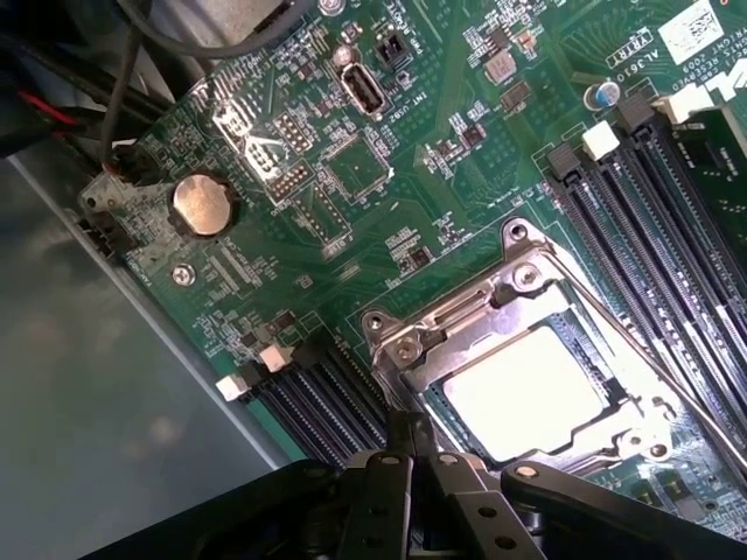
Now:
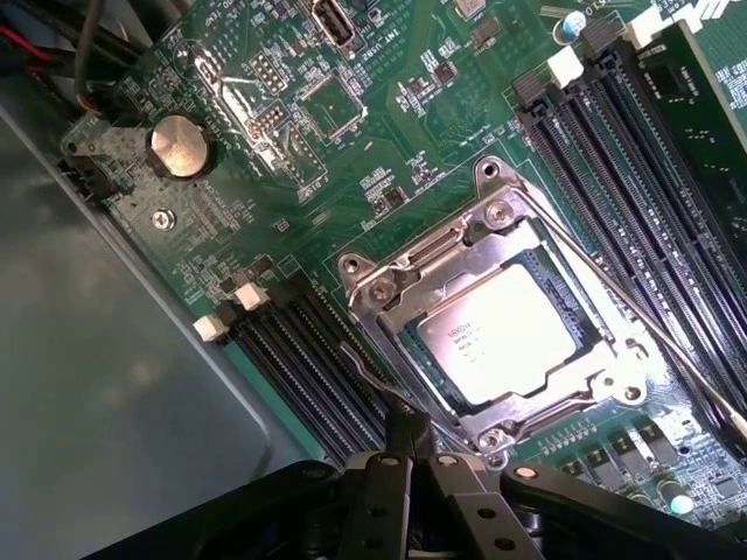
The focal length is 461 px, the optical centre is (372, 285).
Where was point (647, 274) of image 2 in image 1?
[675, 335]
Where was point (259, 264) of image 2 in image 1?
[281, 319]
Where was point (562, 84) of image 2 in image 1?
[596, 156]
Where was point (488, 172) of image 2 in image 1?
[515, 233]
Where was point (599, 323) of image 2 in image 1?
[626, 383]
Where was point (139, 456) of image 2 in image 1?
[157, 508]
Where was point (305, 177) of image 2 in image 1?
[329, 236]
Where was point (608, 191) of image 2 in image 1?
[637, 254]
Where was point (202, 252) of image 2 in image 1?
[223, 307]
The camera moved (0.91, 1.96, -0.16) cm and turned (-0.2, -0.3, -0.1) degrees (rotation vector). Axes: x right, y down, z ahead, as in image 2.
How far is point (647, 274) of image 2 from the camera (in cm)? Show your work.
Same point in image 1: (675, 335)
Lens distortion: small
With the camera's turn undone = (675, 335) rotated by (0.2, 0.3, 0.1) degrees = (678, 334)
Shift in y = 334 - 274 = 60 px
Pixels from centre = 334 - 285 = 49 px
Depth = (focal length · move down - pixels from centre · move ahead) / shift = (461 · 1.96 - 49 · (-0.16)) / 60 = (903.56 - (-7.84)) / 60 = 911.4 / 60 = 15.2 cm
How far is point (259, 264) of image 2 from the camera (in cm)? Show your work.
Same point in image 1: (281, 319)
Lens distortion: small
With the camera's turn undone = (281, 319) rotated by (0.2, 0.3, 0.1) degrees = (283, 317)
Shift in y = 317 - 264 = 53 px
Pixels from centre = 317 - 285 = 32 px
Depth = (focal length · move down - pixels from centre · move ahead) / shift = (461 · 1.96 - 32 · (-0.16)) / 53 = (903.56 - (-5.12)) / 53 = 908.68 / 53 = 17.1 cm
